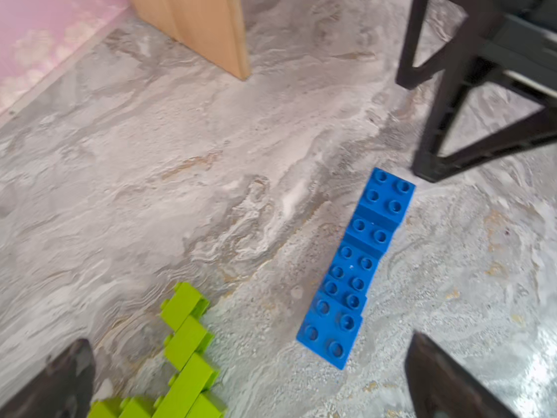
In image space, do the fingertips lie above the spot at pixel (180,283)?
No.

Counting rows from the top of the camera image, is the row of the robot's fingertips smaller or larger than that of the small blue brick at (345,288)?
Larger.

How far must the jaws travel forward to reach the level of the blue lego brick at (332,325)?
0.080 meters.

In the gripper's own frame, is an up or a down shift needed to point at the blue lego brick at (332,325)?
Down.

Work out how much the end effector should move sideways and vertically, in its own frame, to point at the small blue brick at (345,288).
Right: 0.066 meters, down: 0.091 meters.

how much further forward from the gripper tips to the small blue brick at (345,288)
0.109 meters.

